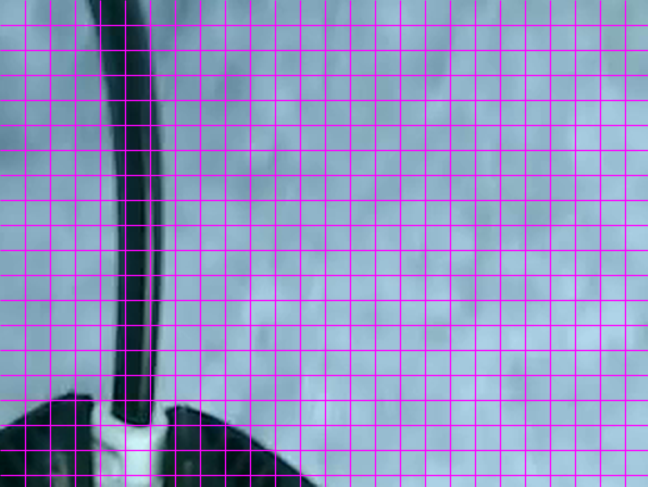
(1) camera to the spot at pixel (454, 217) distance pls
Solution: 14.4 cm
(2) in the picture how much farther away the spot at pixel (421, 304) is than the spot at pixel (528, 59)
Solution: 2.6 cm
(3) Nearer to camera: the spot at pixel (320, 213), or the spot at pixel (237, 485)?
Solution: the spot at pixel (237, 485)
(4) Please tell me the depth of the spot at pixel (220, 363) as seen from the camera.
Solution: 16.0 cm
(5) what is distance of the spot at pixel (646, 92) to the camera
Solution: 13.3 cm
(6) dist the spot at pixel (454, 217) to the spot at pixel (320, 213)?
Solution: 1.9 cm
